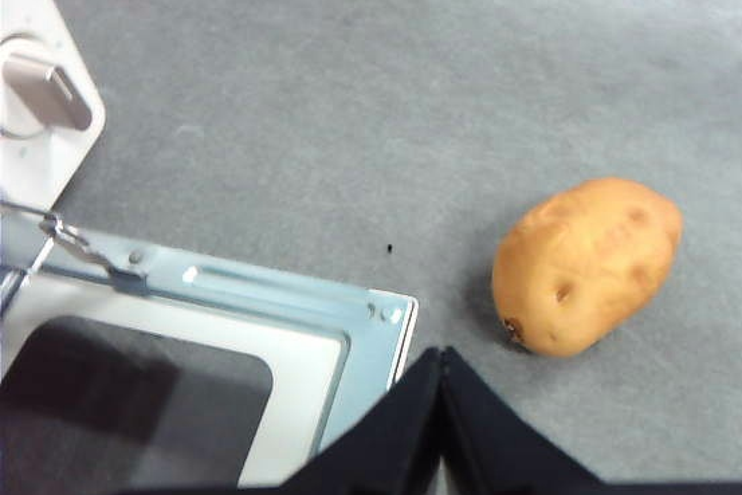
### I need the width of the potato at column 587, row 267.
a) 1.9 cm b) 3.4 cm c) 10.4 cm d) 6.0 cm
d) 6.0 cm

